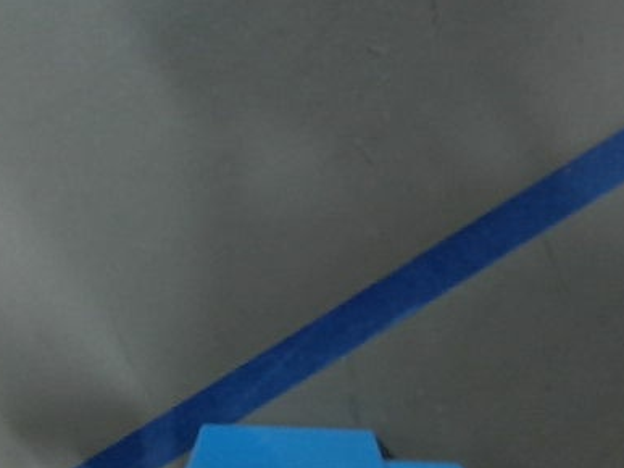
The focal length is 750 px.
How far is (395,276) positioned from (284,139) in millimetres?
37

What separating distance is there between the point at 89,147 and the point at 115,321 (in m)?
0.037

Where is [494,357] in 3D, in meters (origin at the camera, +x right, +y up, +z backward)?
(0.040, -0.027, -0.161)

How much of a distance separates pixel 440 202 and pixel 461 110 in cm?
2.0

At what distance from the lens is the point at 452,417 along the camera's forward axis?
0.530ft

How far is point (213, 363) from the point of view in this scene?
0.161 metres

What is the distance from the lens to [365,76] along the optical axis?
0.158 metres

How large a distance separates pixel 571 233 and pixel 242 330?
0.073 metres

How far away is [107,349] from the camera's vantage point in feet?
0.526

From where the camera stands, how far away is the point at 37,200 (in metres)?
0.159

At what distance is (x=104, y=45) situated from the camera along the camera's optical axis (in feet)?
0.516

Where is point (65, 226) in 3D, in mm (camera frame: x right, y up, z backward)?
(-52, 1, -159)

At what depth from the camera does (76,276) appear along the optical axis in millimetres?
160

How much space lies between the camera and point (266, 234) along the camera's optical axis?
159 millimetres

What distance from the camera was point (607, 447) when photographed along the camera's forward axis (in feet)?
0.532

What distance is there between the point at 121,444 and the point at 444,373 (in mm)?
72

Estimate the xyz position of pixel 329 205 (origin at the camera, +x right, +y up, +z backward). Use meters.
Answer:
(0.004, 0.006, -0.159)

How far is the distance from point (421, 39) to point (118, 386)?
9.8 cm
